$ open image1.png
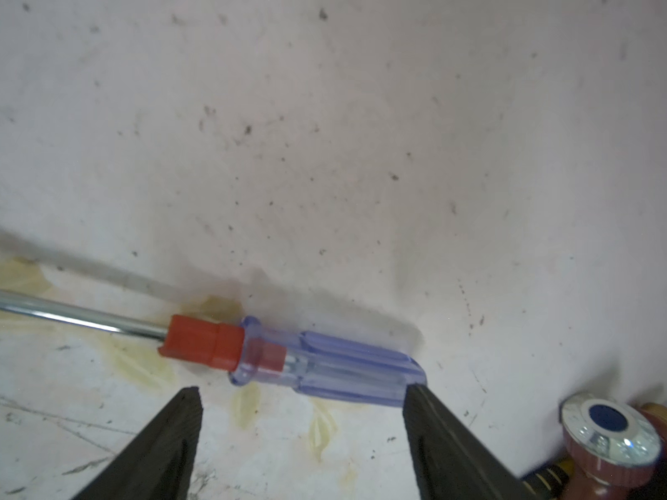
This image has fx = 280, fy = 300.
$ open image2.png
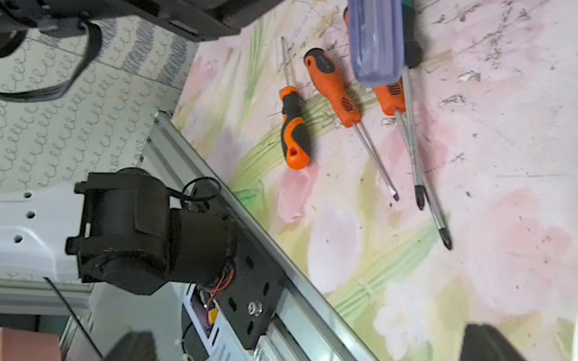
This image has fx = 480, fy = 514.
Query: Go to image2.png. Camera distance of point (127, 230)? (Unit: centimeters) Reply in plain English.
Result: The distance between the lens and point (127, 230) is 41.3 centimeters.
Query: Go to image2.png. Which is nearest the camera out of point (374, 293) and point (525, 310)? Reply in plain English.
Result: Of point (374, 293) and point (525, 310), the one in front from the camera's view is point (525, 310).
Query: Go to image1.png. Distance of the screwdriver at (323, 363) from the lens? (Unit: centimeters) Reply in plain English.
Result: Measured from the camera, the screwdriver at (323, 363) is 9.5 centimeters away.
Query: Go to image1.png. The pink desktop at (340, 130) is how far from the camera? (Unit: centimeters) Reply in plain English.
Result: The pink desktop at (340, 130) appears at a camera distance of 8.7 centimeters.
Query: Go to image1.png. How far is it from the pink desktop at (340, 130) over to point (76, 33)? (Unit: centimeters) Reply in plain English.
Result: As the crow flies, the pink desktop at (340, 130) to point (76, 33) is 7.0 centimeters.
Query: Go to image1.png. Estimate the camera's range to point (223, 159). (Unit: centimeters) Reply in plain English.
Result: The camera sees point (223, 159) at a depth of 7.8 centimeters.
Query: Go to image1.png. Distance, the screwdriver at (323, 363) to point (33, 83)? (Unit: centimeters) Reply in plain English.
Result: Point (33, 83) lies at a distance from the screwdriver at (323, 363) of about 10.5 centimeters.
